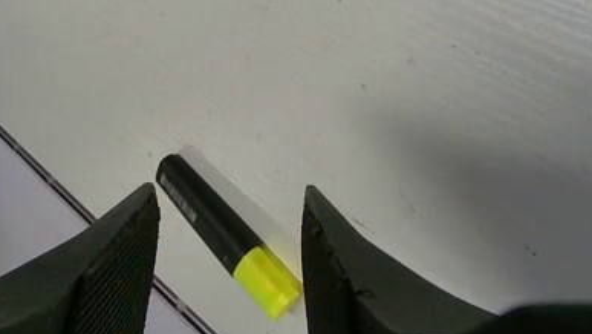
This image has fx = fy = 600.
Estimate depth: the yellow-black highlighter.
314 millimetres

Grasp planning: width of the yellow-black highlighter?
25 millimetres

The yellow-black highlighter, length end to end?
105 millimetres

